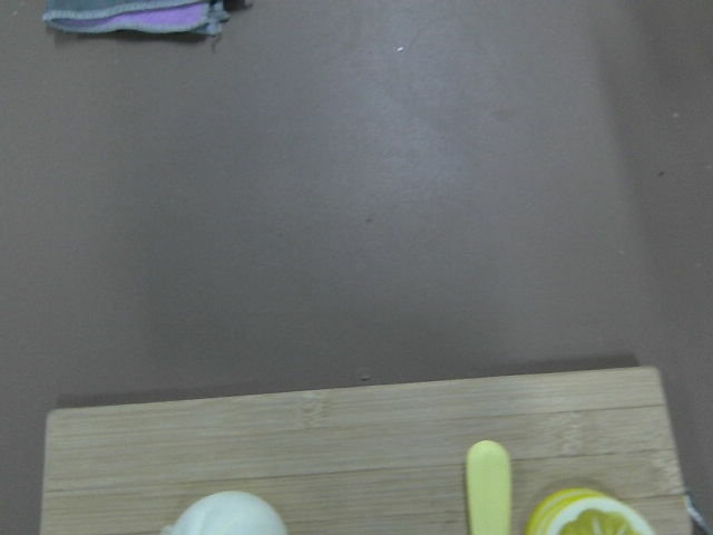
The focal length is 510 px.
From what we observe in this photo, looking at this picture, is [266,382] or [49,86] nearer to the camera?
[266,382]

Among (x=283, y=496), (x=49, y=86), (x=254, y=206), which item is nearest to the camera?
(x=283, y=496)

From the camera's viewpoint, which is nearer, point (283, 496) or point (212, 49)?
point (283, 496)

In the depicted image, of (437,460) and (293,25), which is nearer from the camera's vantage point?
(437,460)

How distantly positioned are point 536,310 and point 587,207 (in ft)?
0.24

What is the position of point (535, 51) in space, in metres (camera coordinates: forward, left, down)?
(0.345, -0.119, -0.143)

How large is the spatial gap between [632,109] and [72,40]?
1.239 feet

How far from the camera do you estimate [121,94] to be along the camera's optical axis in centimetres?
34.2

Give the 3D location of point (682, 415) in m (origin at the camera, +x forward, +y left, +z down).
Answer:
(0.289, -0.182, 0.084)

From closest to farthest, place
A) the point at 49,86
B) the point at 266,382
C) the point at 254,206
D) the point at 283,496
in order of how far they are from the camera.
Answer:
1. the point at 283,496
2. the point at 266,382
3. the point at 254,206
4. the point at 49,86

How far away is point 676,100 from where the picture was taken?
1.098 feet

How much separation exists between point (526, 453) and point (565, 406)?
0.107ft

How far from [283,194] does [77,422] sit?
17.3 centimetres

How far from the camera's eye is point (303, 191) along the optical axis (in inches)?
12.76

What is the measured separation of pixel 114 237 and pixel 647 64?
0.36 m

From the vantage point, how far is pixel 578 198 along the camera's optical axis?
0.32 metres

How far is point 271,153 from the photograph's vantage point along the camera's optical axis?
33.0 cm

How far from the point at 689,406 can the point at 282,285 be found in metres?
0.24

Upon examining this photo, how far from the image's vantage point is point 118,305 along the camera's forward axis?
309mm

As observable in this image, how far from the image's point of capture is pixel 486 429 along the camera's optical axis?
27.1 centimetres

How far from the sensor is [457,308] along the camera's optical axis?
305 millimetres

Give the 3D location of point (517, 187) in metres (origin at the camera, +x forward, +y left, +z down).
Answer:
(0.322, -0.100, -0.049)

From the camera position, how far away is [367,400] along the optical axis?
0.907 ft
